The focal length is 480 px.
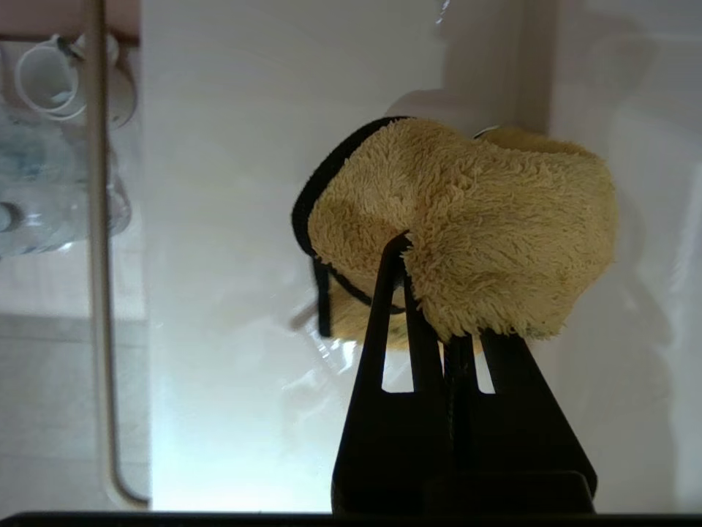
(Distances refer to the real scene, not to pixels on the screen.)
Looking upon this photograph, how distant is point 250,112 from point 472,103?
135 millimetres

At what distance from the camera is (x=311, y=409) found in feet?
1.005

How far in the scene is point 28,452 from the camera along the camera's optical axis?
1.305 metres

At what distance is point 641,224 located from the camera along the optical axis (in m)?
0.307

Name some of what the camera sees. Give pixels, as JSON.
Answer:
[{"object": "towel", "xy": [489, 220]}]

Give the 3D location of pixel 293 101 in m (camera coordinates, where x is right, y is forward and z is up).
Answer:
(-0.035, 0.295, 0.099)

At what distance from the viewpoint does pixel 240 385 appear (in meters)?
0.311

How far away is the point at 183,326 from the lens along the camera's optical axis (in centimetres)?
31.4

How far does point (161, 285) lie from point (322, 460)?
0.152 m

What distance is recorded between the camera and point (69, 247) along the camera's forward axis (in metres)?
0.775

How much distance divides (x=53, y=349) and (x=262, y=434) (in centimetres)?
122.1

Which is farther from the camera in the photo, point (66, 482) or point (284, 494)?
point (66, 482)

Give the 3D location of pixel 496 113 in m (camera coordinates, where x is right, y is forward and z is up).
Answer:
(0.086, 0.280, 0.090)

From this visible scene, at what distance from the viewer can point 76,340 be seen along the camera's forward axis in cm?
128.5

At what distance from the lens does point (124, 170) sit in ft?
2.453

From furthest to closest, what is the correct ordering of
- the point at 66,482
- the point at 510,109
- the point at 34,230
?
the point at 66,482
the point at 34,230
the point at 510,109

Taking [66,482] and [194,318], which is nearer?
[194,318]

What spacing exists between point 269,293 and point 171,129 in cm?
11.9
